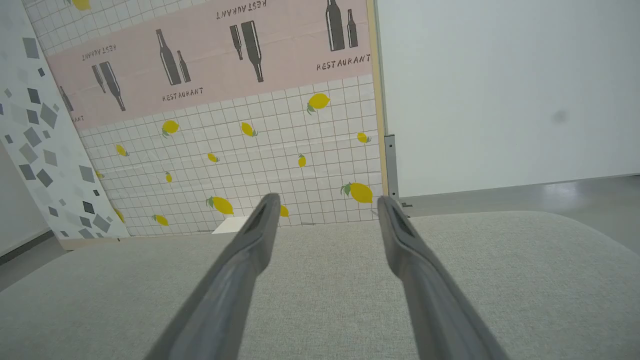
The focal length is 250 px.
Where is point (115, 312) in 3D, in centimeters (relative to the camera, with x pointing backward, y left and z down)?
(-31.8, 27.5, 18.0)

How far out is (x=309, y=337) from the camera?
24.4 cm

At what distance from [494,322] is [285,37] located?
0.847m

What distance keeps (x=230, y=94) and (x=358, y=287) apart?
799mm

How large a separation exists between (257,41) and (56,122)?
976 millimetres

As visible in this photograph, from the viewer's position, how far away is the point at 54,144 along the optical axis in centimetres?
104.7

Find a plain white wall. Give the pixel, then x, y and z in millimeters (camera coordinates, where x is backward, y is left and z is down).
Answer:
(500, 90), at (-891, -657, -323)

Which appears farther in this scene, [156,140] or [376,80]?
[156,140]

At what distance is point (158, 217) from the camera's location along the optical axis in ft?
3.675

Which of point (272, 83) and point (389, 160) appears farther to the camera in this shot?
point (389, 160)

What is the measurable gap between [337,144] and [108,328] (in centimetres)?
73.3

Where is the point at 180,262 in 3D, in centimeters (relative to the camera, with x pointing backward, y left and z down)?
(-40.9, 23.6, 14.2)

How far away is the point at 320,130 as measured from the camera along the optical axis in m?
0.866

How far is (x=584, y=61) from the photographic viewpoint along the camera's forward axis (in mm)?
815

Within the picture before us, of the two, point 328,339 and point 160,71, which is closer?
point 328,339

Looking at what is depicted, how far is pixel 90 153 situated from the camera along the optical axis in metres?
1.038

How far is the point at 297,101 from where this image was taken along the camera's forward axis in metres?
0.842

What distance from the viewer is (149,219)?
1133 millimetres
